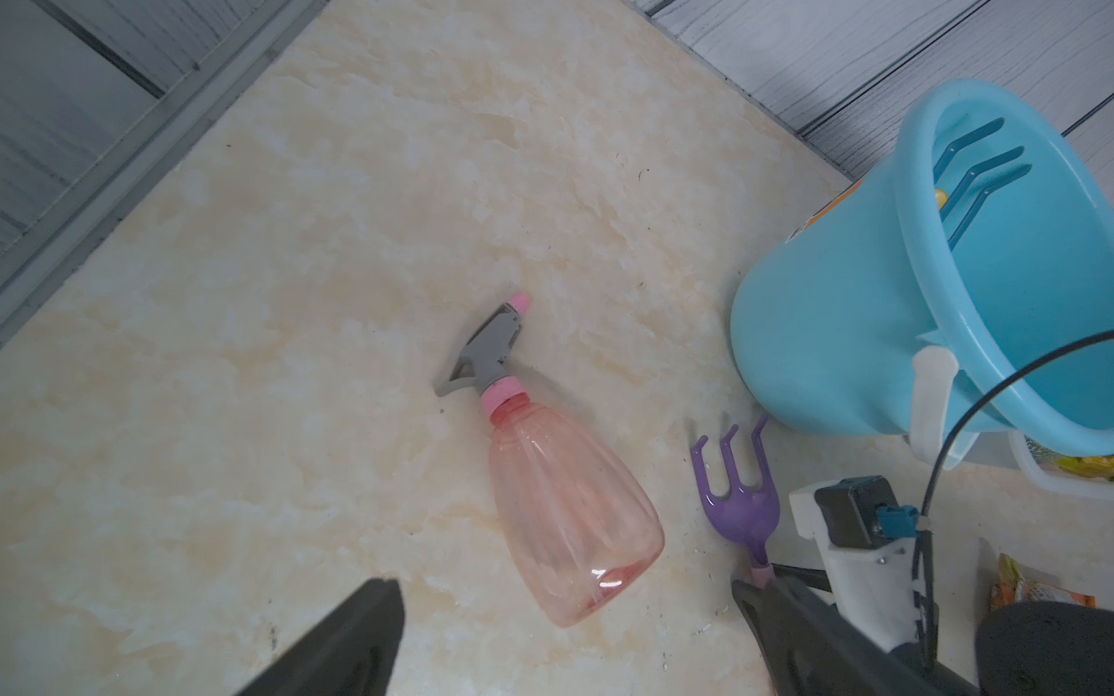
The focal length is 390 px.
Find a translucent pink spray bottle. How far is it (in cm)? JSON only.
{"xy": [578, 515], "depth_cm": 20.7}
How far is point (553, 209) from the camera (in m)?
0.33
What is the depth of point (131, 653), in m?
0.19
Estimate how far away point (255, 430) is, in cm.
23.0
